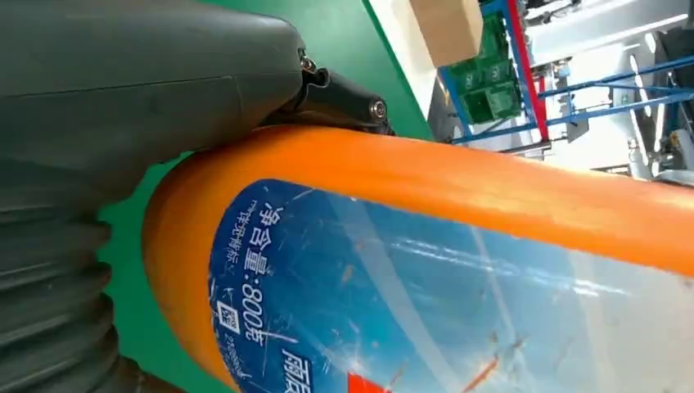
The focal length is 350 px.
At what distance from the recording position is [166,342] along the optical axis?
0.998ft

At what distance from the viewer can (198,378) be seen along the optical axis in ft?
1.060

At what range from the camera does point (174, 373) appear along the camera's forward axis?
0.306 m
